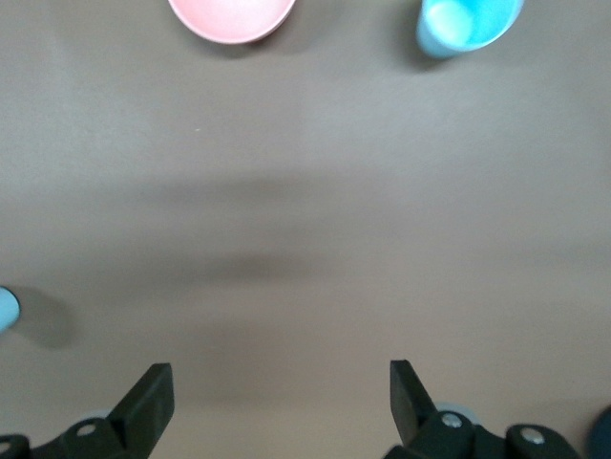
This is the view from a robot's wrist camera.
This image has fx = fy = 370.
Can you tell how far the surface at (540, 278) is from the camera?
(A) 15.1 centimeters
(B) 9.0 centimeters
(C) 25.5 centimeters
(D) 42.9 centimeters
(D)
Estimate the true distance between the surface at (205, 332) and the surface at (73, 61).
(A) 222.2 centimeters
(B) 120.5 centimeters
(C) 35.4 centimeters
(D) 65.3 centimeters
(C)
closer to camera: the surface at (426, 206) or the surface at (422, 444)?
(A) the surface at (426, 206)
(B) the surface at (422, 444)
(B)
